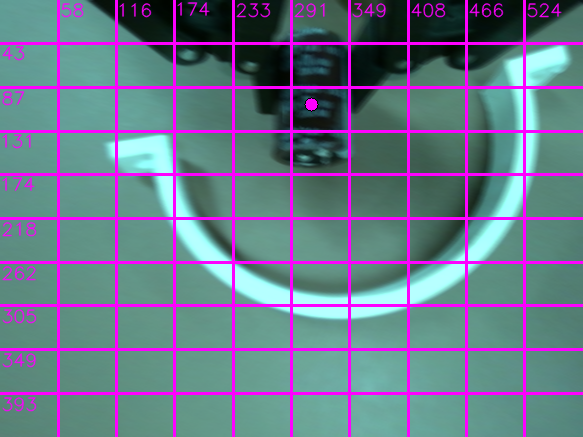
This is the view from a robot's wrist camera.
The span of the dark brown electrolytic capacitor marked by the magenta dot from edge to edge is 27 mm.
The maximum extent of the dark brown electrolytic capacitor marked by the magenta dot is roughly 51 mm.
